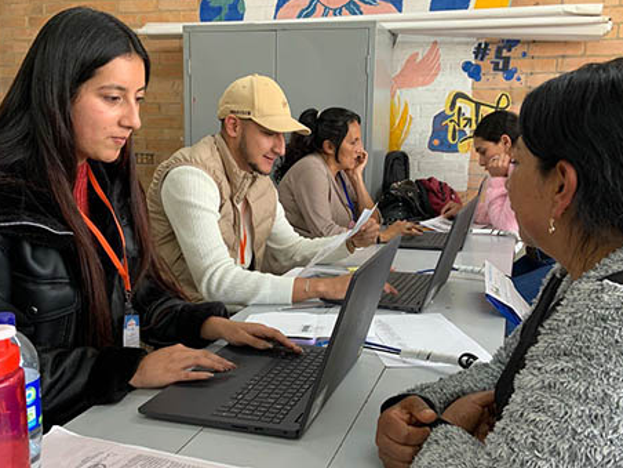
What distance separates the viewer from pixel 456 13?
4480mm

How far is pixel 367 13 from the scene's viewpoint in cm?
475

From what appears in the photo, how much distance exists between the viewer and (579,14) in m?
4.19

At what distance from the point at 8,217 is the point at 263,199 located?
127cm

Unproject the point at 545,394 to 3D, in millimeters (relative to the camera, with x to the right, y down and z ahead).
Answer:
(243, 166, 691)

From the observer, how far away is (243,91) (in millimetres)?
2280

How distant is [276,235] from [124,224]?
1095 mm

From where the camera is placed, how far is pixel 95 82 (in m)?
1.34

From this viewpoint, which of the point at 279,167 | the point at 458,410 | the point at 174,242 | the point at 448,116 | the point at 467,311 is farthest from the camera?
the point at 448,116

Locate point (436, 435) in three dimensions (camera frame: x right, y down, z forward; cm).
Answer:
(17, 28, 91)

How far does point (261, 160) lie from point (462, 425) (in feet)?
4.72

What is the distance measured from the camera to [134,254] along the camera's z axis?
5.11 ft

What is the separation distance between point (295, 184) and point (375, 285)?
7.15 feet

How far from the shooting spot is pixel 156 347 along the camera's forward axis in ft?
5.24

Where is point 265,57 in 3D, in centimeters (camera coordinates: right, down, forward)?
(-31, -118, 443)

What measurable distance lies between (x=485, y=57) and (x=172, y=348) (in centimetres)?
396

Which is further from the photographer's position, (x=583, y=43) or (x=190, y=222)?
(x=583, y=43)

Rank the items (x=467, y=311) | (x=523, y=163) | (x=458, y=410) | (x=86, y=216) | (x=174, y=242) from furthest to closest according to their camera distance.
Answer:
(x=174, y=242) > (x=467, y=311) > (x=86, y=216) > (x=458, y=410) > (x=523, y=163)

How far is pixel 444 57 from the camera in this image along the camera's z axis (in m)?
4.73

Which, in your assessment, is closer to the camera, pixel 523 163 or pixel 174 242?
pixel 523 163

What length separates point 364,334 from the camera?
1361 millimetres

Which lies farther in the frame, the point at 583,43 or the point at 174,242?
the point at 583,43

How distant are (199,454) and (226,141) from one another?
149 centimetres
